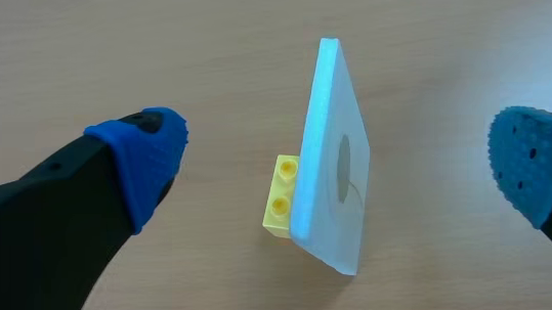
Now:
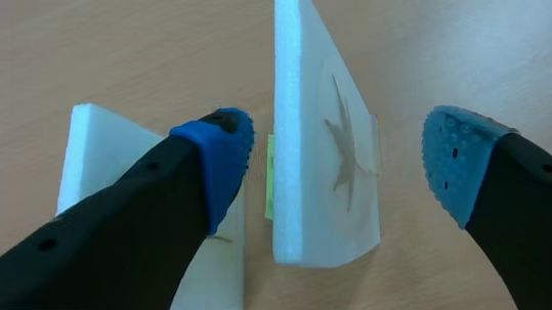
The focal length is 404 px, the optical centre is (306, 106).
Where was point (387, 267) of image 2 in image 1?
[477, 257]
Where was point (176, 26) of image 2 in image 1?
[310, 15]
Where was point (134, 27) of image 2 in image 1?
[271, 8]
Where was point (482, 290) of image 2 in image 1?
out of view
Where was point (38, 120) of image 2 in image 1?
[171, 66]
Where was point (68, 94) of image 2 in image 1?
[201, 51]
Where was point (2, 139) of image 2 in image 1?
[136, 75]
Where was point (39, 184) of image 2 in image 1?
hidden
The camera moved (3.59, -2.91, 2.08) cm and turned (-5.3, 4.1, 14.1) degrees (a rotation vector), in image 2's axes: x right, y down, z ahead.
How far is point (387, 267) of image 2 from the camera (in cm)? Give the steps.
In image 1: (477, 257)
Lens distortion: small
Corrected for the turn = (477, 257) rotated by (5.3, -4.1, -14.1) degrees = (466, 173)
Shift in y = 173 - 267 = -94 px
Pixels from centre = 173 - 106 = 67 px
Depth = (focal length × move down - pixels from centre × move ahead) / shift = (404 × (-2.91) - 67 × 2.08) / (-94) = (-1175.64 - 139.36) / (-94) = -1315 / (-94) = 14.0 cm
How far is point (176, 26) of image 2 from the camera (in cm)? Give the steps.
In image 1: (310, 15)
Lens distortion: small
Corrected for the turn = (310, 15) rotated by (5.3, -4.1, -14.1) degrees = (253, -20)
Shift in x = 253 - 176 = 77 px
Pixels from centre = 253 - 306 = -53 px
Depth = (focal length × move right - pixels from centre × move ahead) / shift = (404 × 3.59 - (-53) × 2.08) / 77 = (1450.36 - (-110.24)) / 77 = 1560.6 / 77 = 20.3 cm
